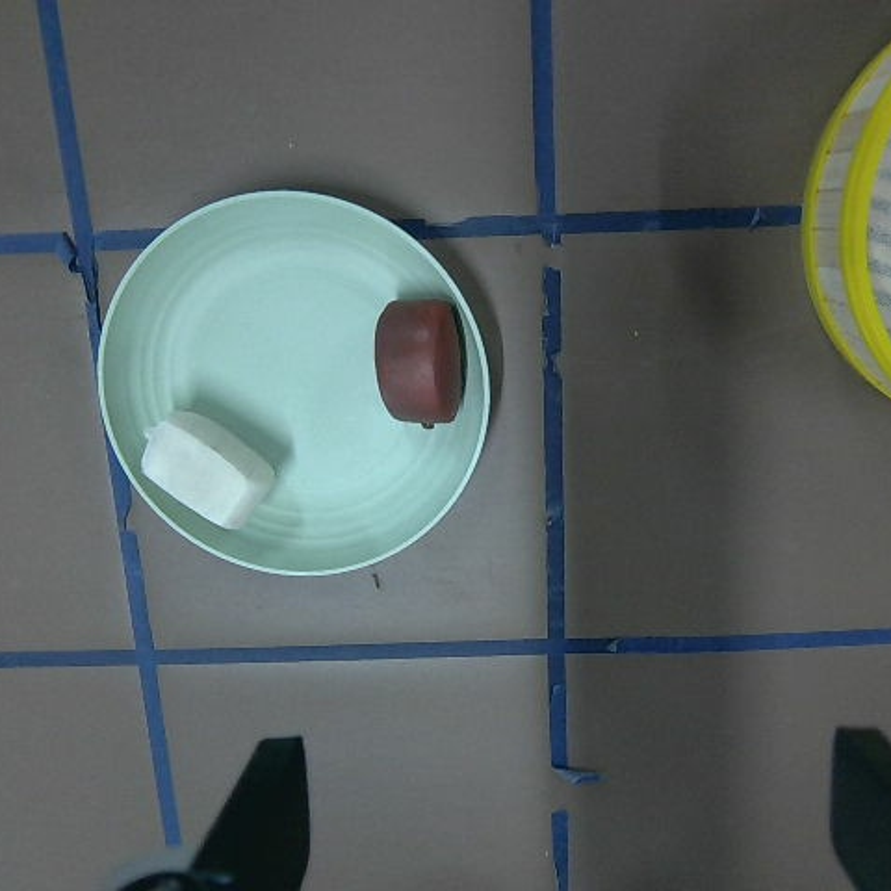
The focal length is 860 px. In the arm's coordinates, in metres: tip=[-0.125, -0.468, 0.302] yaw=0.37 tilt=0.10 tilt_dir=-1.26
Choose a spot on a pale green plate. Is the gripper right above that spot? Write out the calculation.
Pale green plate: at (242, 320)
Going straight down, the gripper lands at: (526, 430)
Gap right in the image: about -0.147 m
Gap up in the image: about 0.063 m
Image right, in the arm's axes = (cos(yaw), sin(yaw)) = (cos(0.37), sin(0.37)) = (0.932, 0.362)
Image up, in the arm's axes = (-sin(yaw), cos(yaw)) = (-0.362, 0.932)
Move = gap right * image right + gap up * image up = -0.147 * (0.932, 0.362) + 0.063 * (-0.362, 0.932) = (-0.160, 0.006) m
Goal = tip + move = (-0.125, -0.468) + (-0.160, 0.006) = (-0.285, -0.462) m
Distance to move = sqrt((-0.160)^2 + 0.006^2) = 0.160 m
Lined up (within 0.02 m)? 0.160 >= 0.02, so no
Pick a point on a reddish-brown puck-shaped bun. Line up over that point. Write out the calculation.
Reddish-brown puck-shaped bun: at (420, 351)
Going straight down, the gripper lands at: (526, 430)
Gap right in the image: about -0.051 m
Gap up in the image: about 0.049 m
Image right, in the arm's axes = (cos(yaw), sin(yaw)) = (cos(0.37), sin(0.37)) = (0.932, 0.362)
Image up, in the arm's axes = (-sin(yaw), cos(yaw)) = (-0.362, 0.932)
Move = gap right * image right + gap up * image up = -0.051 * (0.932, 0.362) + 0.049 * (-0.362, 0.932) = (-0.065, 0.027) m
Goal = tip + move = (-0.125, -0.468) + (-0.065, 0.027) = (-0.190, -0.441) m
Distance to move = sqrt((-0.065)^2 + 0.027^2) = 0.070 m
Lined up before the move (within 0.02 m)? 0.070 >= 0.02, so no
